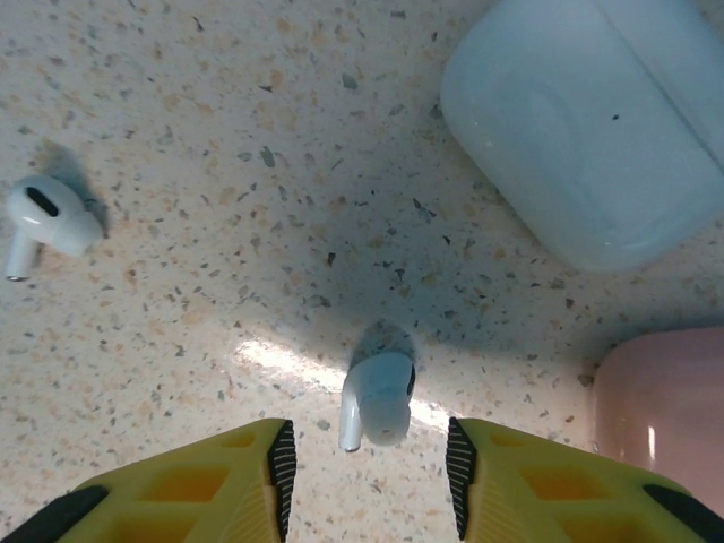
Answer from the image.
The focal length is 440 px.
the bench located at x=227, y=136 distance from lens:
4.3 in
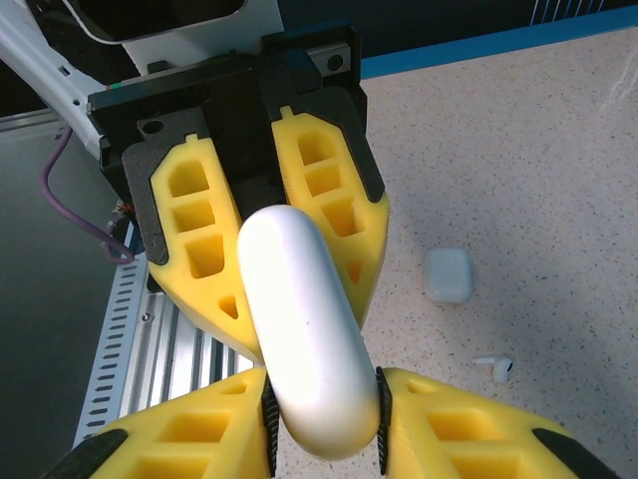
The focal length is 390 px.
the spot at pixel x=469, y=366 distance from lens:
13.6 in
